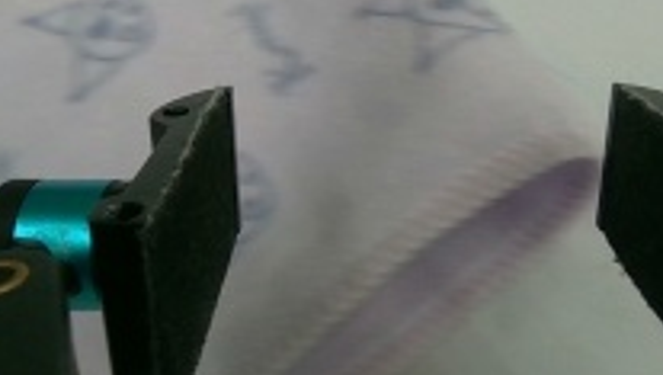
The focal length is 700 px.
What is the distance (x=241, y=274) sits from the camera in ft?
0.416

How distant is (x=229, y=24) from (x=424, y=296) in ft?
0.280

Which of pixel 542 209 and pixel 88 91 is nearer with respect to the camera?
pixel 542 209

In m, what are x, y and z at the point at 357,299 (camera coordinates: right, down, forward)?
(0.004, 0.018, 0.114)

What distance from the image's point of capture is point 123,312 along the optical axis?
0.234 feet

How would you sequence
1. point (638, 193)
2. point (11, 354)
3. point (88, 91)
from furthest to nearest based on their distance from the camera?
1. point (88, 91)
2. point (638, 193)
3. point (11, 354)

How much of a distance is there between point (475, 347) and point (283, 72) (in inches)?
2.84

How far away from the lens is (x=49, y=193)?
0.083 meters

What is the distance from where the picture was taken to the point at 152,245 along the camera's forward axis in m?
0.071

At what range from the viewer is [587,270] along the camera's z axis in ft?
0.430

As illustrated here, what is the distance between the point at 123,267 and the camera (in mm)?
70

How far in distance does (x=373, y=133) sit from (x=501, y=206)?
3.1 cm

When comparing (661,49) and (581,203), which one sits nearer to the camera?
(581,203)

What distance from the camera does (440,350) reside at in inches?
5.18

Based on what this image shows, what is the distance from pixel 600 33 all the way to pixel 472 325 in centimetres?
7.4

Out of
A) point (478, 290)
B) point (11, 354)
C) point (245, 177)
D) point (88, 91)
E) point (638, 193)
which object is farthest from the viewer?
point (88, 91)

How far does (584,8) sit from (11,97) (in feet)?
0.445

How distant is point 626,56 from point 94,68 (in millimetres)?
122

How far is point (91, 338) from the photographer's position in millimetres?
128

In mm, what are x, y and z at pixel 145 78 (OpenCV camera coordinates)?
(-43, -26, 162)

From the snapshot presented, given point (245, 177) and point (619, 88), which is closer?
point (619, 88)

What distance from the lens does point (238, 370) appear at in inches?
4.41

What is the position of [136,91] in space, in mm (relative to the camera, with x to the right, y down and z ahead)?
(-45, -23, 161)
